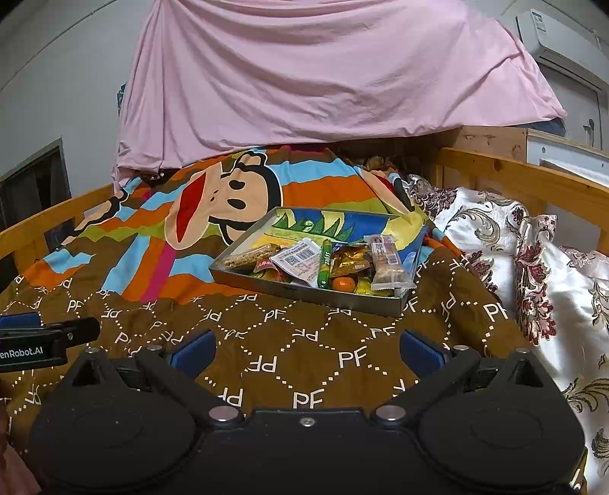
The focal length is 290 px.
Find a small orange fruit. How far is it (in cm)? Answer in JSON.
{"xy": [343, 283], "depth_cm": 40.1}
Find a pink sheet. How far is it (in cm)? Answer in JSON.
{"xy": [324, 76], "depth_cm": 68.5}
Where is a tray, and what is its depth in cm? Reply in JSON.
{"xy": [305, 295], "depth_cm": 41.1}
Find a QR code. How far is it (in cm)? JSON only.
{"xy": [303, 256], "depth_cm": 49.0}
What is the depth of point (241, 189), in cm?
69.9
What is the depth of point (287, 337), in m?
0.334
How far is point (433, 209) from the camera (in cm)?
56.6
